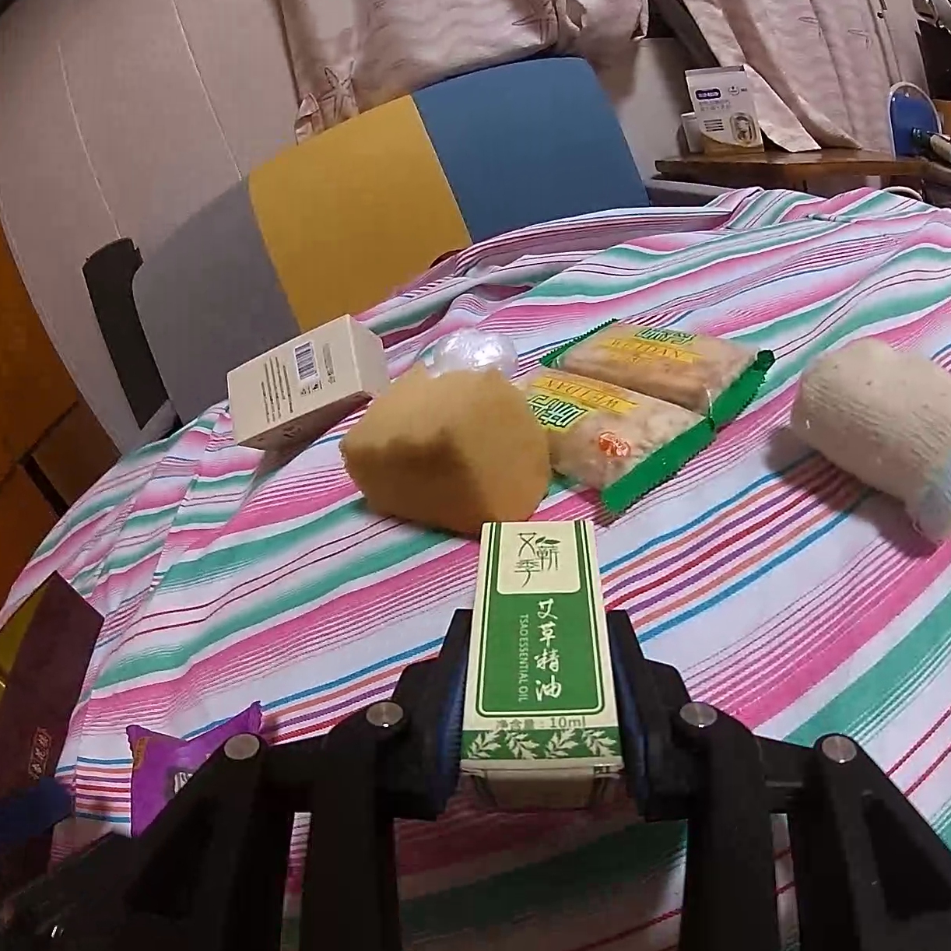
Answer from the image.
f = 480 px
Operator: Could you tell me whether the green box at (542, 744) would fit into a gap 40 mm wide? Reply YES or NO.
Robot: YES.
Operator: Which is the more faraway one, the thicker yellow-ochre sponge block at (452, 453) or the barcode at (305, 358)?
Robot: The barcode.
Operator: Does a 90 mm opening suffice to grasp the thicker yellow-ochre sponge block at (452, 453) across its width? Reply YES or NO.
Robot: YES.
Operator: How far into the scene is the green box at (542, 744), counting from the camera? Report lengths in millimetres. Roughly is fine.
Robot: 80 mm.
